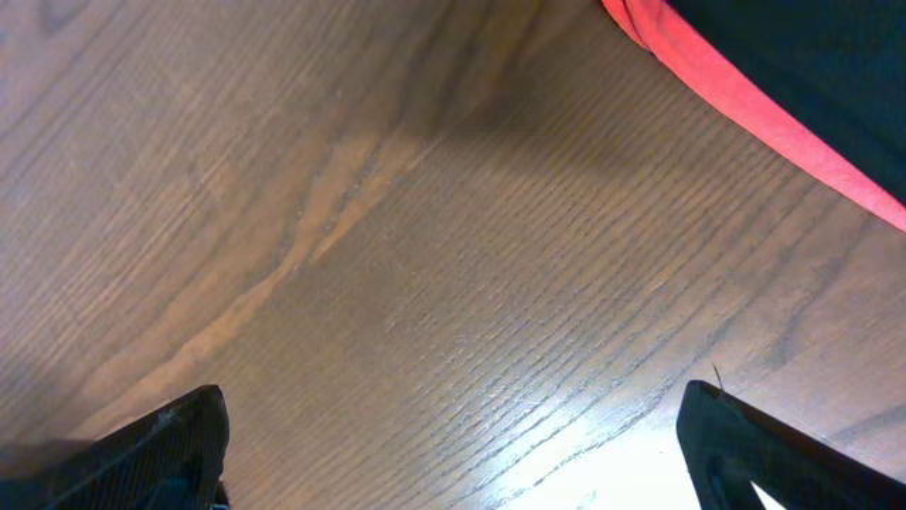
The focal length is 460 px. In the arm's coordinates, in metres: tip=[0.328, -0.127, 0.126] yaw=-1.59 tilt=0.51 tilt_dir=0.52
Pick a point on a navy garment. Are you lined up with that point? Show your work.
Navy garment: pixel (816, 50)
Going straight down, the gripper lands at: (527, 324)
Error right in the image ≈ 0.118 m
Error up in the image ≈ 0.117 m
Image right, in the arm's axes = (cos(yaw), sin(yaw)) = (cos(-1.59), sin(-1.59)) = (-0.019, -1.000)
Image up, in the arm's axes = (-sin(yaw), cos(yaw)) = (1.000, -0.019)
Move = error right * image right + error up * image up = 0.118 * (-0.019, -1.000) + 0.117 * (1.000, -0.019) = (0.115, -0.120) m
Target = tip + move = (0.328, -0.127) + (0.115, -0.120) = (0.443, -0.247) m
Length of the move = sqrt(0.115^2 + (-0.120)^2) = 0.166 m
Lined up (within 0.02 m)? 0.166 >= 0.02, so no
